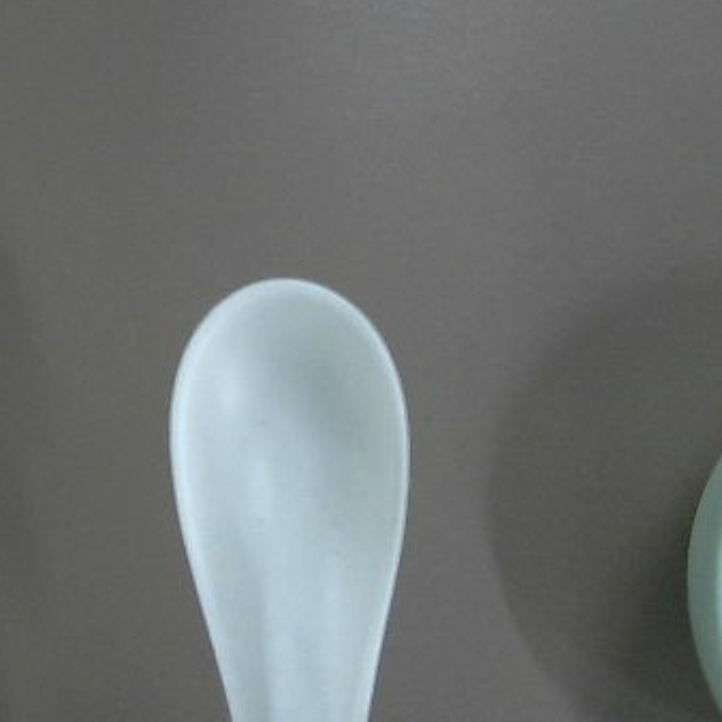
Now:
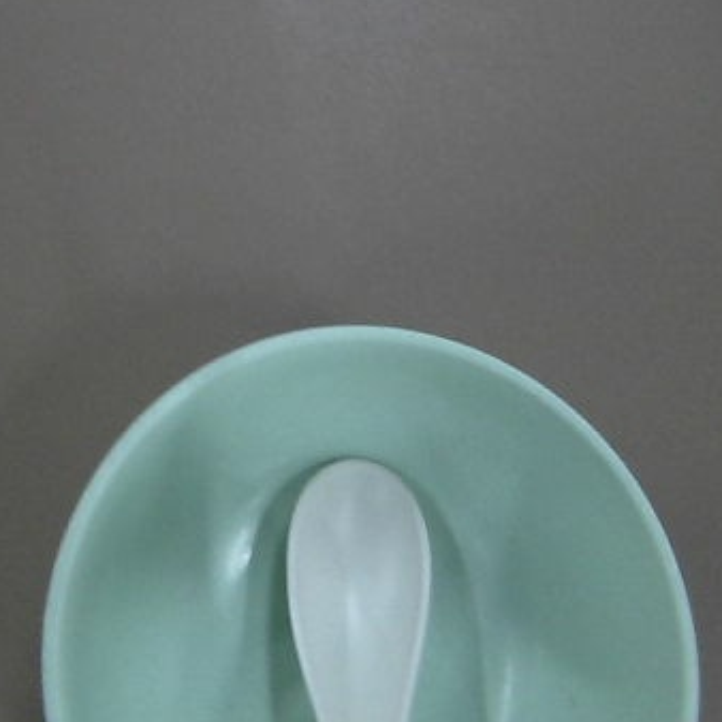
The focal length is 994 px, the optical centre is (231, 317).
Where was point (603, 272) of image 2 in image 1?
out of view
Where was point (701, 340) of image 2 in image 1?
out of view
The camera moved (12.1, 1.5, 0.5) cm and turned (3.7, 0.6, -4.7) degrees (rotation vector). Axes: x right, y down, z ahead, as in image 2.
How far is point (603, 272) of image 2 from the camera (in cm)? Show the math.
Match in image 1: out of view, so can't triangulate
Depth: about 28.5 cm
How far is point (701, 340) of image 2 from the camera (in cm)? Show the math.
Match in image 1: out of view, so can't triangulate
Depth: about 28.2 cm
